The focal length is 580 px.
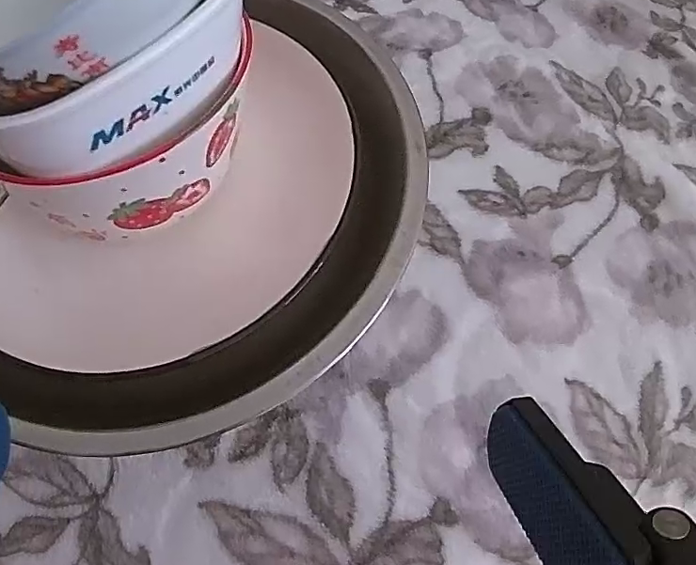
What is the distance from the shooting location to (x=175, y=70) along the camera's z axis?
0.143 metres

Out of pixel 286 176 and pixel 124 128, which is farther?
pixel 286 176

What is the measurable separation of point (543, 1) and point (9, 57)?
1.149ft

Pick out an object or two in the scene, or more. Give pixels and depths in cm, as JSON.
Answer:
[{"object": "MAX bowl", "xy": [140, 122], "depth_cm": 14.9}, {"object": "strawberry bowl", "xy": [168, 211], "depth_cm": 19.3}, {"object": "metal plate", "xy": [385, 169], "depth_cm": 20.7}, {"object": "pink plate", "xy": [234, 244], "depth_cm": 19.6}]

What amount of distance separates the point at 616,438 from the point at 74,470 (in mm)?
224

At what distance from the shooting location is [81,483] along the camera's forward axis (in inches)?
8.10

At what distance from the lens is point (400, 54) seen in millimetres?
317

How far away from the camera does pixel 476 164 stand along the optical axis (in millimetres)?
283

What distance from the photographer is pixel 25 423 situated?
6.22 inches

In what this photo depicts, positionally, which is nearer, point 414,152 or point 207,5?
point 207,5

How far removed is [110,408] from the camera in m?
0.163

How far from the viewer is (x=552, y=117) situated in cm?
29.8

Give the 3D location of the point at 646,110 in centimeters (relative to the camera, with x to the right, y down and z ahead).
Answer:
(18.5, -9.7, 30.6)

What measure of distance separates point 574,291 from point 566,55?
0.163 metres

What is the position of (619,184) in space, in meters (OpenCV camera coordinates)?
(0.146, -0.048, 0.281)

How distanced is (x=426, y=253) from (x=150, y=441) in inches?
5.87

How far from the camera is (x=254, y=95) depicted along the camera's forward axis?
9.01 inches

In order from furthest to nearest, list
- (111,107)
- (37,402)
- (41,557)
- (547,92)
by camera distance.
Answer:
(547,92)
(41,557)
(37,402)
(111,107)
